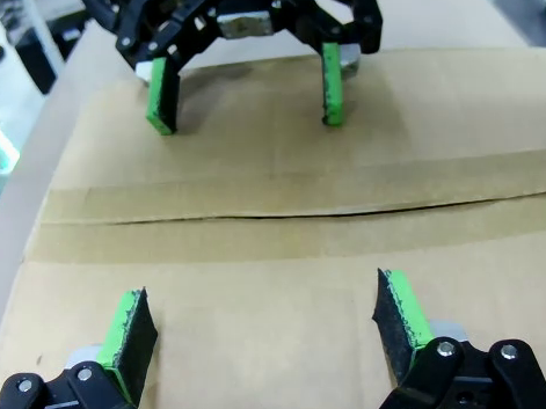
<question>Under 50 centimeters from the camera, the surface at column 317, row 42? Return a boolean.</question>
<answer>true</answer>
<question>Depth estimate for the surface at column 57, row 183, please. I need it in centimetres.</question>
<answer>roughly 21.3 centimeters</answer>
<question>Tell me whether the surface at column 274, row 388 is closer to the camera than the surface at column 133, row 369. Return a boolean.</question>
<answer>false</answer>
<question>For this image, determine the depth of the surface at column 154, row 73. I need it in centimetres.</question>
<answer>roughly 21.5 centimeters</answer>
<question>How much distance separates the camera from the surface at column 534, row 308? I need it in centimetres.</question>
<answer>roughly 13.7 centimeters</answer>
